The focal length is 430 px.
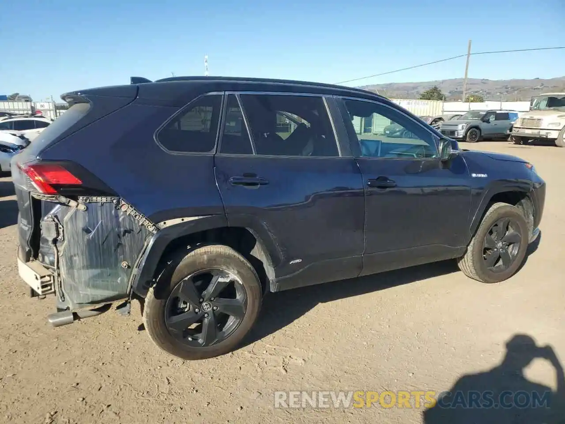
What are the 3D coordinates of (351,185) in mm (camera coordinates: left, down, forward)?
(-533, -207, 3369)

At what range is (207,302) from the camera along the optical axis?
9.97ft

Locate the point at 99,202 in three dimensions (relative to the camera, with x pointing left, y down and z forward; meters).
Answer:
(1.10, -0.05, 2.60)

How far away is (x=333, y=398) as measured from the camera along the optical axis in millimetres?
2779

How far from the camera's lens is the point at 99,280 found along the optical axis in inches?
106

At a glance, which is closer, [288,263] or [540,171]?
[288,263]

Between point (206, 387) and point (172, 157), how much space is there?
152 cm

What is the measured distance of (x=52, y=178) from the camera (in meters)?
2.54

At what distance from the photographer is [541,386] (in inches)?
113

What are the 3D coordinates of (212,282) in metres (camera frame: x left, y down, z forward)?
(0.49, 0.50, 3.04)

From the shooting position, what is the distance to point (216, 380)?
2936 mm

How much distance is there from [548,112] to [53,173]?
73.4 ft

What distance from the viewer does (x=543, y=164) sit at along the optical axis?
13469 mm

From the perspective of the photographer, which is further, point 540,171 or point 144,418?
point 540,171

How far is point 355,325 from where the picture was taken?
3660 mm

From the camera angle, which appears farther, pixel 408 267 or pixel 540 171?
pixel 540 171

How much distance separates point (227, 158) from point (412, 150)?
1809 millimetres

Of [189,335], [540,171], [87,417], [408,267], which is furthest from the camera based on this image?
[540,171]

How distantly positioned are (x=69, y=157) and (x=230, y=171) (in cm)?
99

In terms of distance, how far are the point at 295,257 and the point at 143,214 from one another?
115cm

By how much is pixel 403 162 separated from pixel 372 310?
1.35 metres

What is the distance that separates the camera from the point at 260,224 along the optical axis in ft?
9.91

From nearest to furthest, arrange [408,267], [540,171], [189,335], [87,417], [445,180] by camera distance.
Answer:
[87,417] → [189,335] → [445,180] → [408,267] → [540,171]
